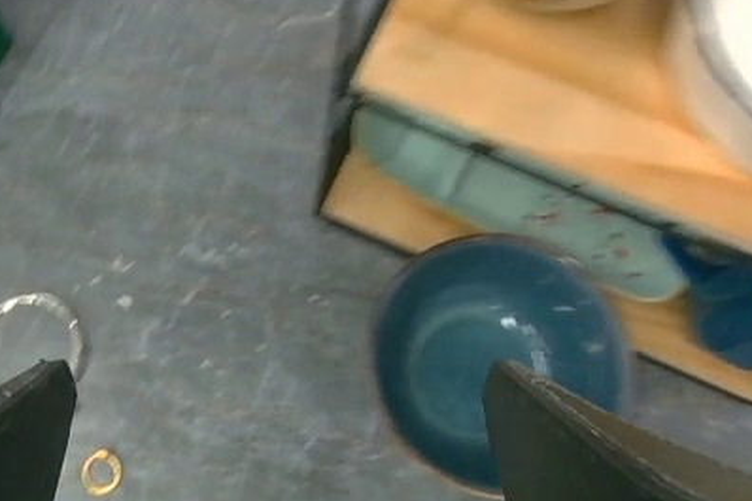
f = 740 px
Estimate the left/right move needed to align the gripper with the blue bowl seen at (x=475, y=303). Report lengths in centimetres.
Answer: 11.6 right
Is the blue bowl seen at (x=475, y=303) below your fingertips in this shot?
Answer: no
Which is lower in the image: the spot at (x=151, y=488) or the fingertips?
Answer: the spot at (x=151, y=488)
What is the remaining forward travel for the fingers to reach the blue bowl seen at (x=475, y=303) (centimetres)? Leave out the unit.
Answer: 19.2
